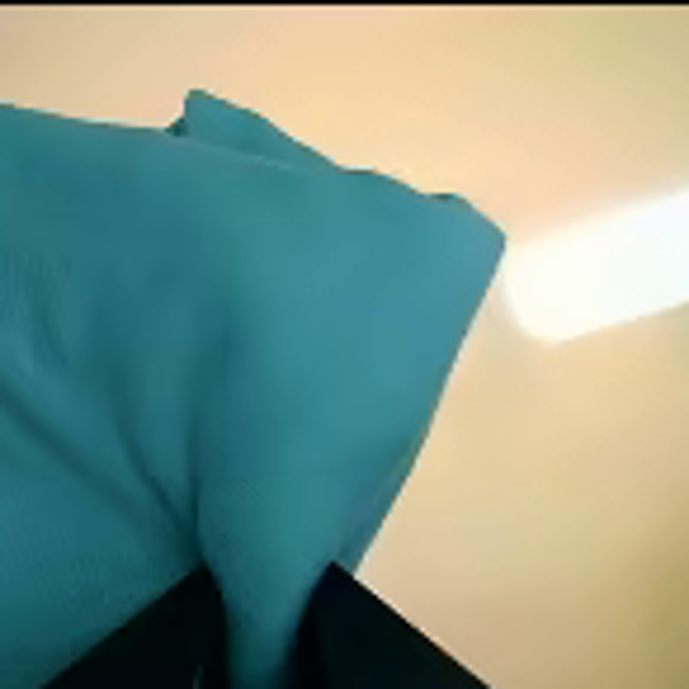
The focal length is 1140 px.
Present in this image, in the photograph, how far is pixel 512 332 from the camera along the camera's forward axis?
0.248 metres

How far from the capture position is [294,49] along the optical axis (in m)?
0.253

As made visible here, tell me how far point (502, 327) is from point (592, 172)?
39 millimetres

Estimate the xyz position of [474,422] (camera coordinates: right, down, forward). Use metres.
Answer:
(0.028, 0.017, 0.246)

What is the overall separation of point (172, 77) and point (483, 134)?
6.9 cm

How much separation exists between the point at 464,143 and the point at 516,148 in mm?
11

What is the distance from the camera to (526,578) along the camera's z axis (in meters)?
0.242

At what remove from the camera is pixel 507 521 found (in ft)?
0.800

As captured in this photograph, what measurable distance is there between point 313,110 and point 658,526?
0.380 ft

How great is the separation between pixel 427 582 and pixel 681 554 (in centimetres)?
5.4

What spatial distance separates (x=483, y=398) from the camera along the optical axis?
246 millimetres

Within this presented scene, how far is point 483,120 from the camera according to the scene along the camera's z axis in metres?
0.252

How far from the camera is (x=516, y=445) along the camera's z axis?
0.245m

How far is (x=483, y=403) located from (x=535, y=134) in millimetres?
60

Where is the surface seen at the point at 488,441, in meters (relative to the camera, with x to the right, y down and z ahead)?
(0.031, 0.021, 0.245)

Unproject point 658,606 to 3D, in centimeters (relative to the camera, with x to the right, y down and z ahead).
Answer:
(6.7, 5.6, 24.3)

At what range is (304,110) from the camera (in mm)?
251

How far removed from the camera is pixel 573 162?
0.253 m
